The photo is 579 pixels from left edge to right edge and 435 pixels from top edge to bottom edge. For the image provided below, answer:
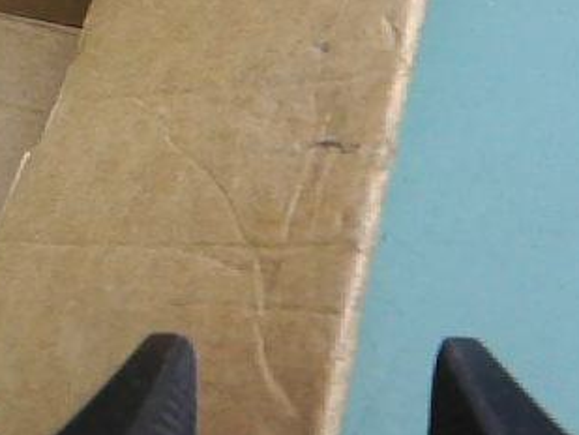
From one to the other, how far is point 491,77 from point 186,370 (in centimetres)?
21.2

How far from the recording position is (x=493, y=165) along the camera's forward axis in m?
0.288

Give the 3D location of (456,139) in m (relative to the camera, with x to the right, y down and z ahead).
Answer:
(0.053, -0.025, 0.290)

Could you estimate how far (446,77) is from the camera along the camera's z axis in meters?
0.296

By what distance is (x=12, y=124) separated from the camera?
0.279 metres

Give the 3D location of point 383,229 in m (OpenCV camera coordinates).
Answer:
(0.028, 0.004, 0.280)

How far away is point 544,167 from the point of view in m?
0.289

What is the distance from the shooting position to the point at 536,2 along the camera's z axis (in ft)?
1.005

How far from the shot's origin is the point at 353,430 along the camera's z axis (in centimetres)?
26.2

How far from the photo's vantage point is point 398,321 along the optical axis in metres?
0.272

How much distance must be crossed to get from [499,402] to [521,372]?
17.7 cm

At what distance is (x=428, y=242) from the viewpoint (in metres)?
0.280

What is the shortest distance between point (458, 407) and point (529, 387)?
0.570 feet

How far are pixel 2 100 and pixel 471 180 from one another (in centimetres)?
14.5

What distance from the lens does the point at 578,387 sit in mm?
269

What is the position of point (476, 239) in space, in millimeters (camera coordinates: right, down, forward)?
(57, 6, 281)
